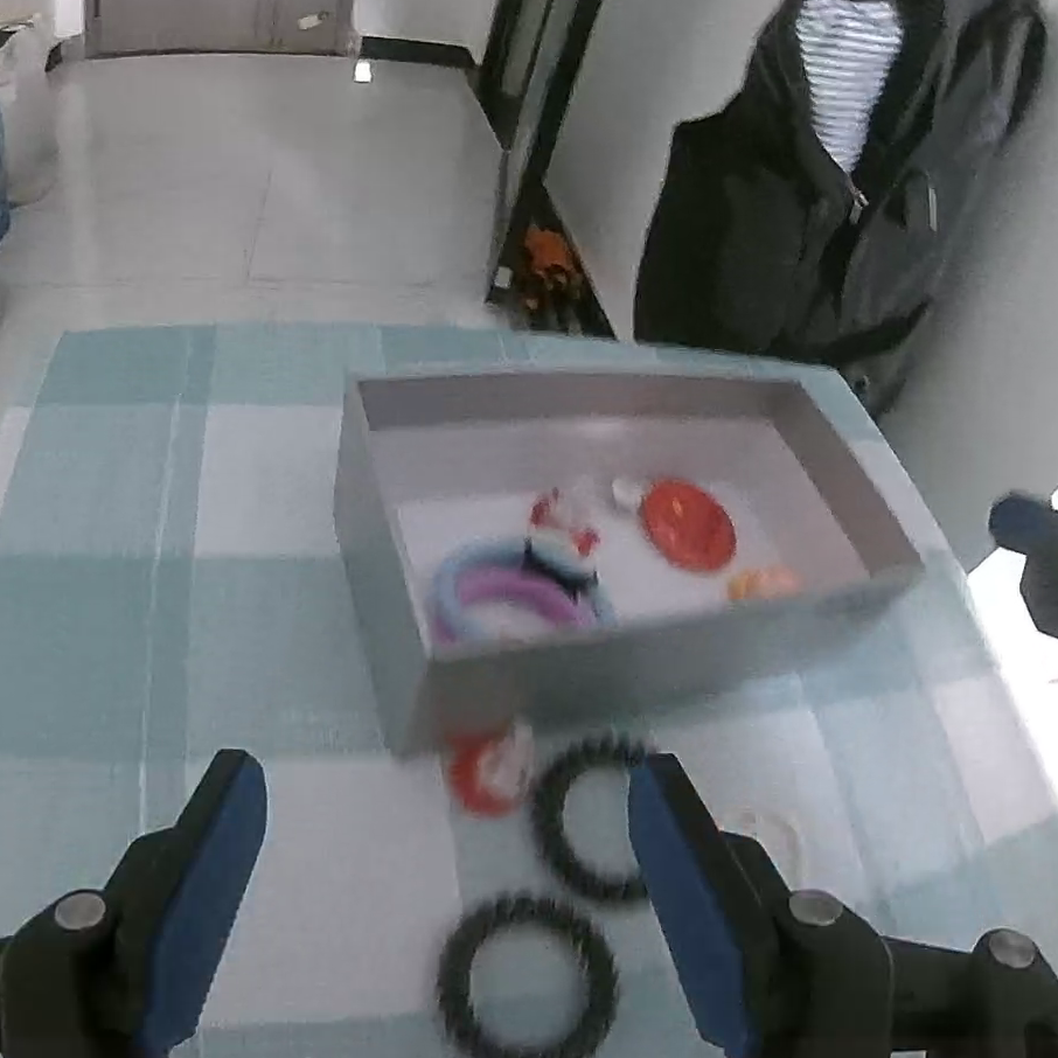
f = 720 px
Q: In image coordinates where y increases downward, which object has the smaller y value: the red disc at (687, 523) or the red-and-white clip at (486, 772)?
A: the red disc
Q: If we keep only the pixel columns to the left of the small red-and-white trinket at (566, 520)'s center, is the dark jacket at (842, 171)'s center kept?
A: no
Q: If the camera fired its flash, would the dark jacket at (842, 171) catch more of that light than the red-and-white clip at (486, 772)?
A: no
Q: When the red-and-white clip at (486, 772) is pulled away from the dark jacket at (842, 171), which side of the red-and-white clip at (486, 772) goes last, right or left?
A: right
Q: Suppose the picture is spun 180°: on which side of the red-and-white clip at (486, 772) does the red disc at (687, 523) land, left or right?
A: left
